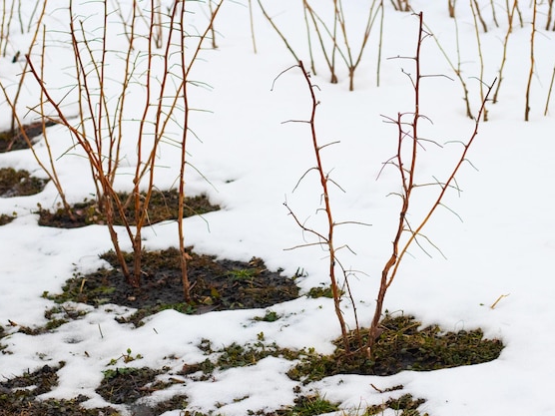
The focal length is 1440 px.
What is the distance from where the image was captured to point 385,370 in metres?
5.32

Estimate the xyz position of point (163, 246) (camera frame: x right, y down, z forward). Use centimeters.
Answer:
(-58, 20, 733)

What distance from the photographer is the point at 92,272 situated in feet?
22.7

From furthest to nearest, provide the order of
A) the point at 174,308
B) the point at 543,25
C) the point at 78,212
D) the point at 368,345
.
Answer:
the point at 543,25
the point at 78,212
the point at 174,308
the point at 368,345

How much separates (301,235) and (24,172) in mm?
2584

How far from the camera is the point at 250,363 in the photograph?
547 cm

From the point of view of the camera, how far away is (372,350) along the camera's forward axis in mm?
5463

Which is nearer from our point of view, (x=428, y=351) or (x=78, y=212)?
(x=428, y=351)

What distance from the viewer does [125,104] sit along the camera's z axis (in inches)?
409

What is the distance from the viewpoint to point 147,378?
5.41 metres

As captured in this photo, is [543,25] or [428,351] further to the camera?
[543,25]

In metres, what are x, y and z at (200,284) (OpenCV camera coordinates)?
(-0.36, 0.35, 6.65)

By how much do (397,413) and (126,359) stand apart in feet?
4.42

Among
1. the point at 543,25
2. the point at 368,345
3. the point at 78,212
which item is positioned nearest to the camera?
the point at 368,345

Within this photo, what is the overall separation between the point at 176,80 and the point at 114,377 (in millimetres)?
6260

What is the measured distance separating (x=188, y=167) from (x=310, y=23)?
3.80 meters

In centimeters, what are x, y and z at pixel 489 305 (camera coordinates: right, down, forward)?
(84, 39, 575)

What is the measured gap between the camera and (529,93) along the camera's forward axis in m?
9.61

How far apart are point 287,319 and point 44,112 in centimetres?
479

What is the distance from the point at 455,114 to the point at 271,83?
1.85 m

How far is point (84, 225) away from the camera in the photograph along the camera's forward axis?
7.89 metres

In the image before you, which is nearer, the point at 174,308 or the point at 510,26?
the point at 174,308

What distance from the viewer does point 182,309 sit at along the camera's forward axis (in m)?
6.29
